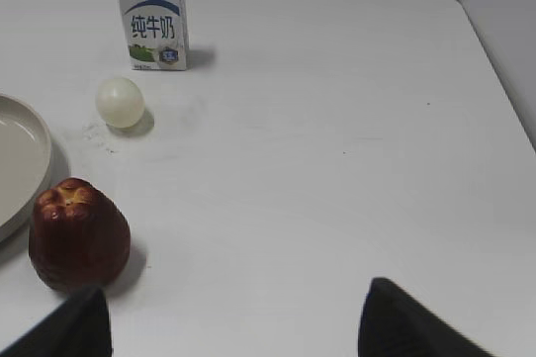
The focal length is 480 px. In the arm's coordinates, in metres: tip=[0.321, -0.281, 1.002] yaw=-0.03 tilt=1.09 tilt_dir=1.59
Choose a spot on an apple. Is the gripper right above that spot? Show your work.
Apple: at (79, 247)
Where the gripper would land: below the image
Gap right in the image ~ -0.125 m
Gap up in the image ~ 0.148 m
Image right, in the arm's axes = (cos(yaw), sin(yaw)) = (cos(-0.03), sin(-0.03)) = (1.000, -0.030)
Image up, in the arm's axes = (-sin(yaw), cos(yaw)) = (0.030, 1.000)
Move = gap right * image right + gap up * image up = -0.125 * (1.000, -0.030) + 0.148 * (0.030, 1.000) = (-0.121, 0.152) m
Target = tip + move = (0.321, -0.281) + (-0.121, 0.152) = (0.200, -0.129) m
Distance to move = sqrt((-0.121)**2 + 0.152**2) = 0.194 m
Lined up (within 0.02 m)? 0.194 >= 0.02, so no
